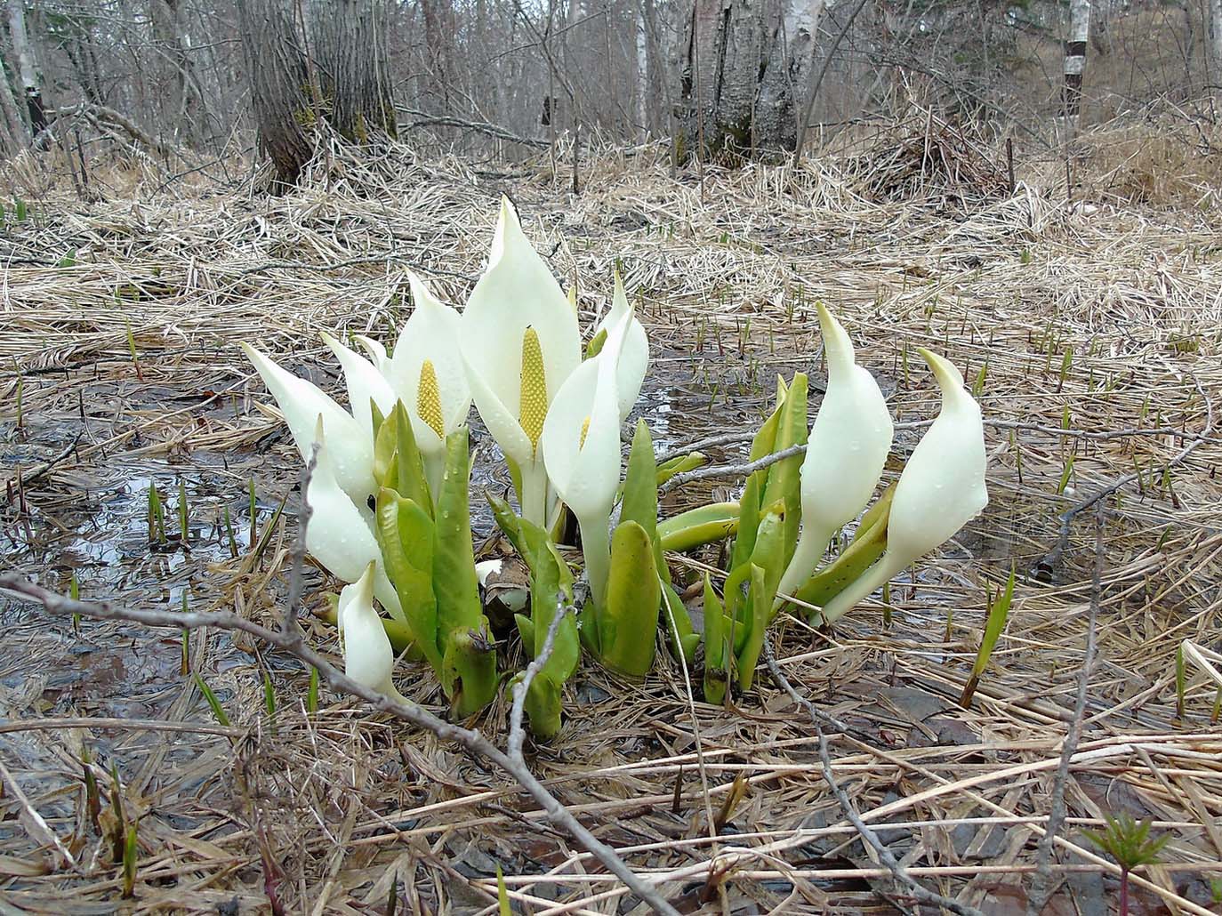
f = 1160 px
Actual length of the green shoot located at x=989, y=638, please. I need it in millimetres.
76 millimetres
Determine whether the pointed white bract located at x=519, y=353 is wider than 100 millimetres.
no
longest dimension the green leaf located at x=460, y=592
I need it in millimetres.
139 millimetres
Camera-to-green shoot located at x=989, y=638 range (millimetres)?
595 millimetres
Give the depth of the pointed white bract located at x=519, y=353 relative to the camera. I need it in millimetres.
628 millimetres
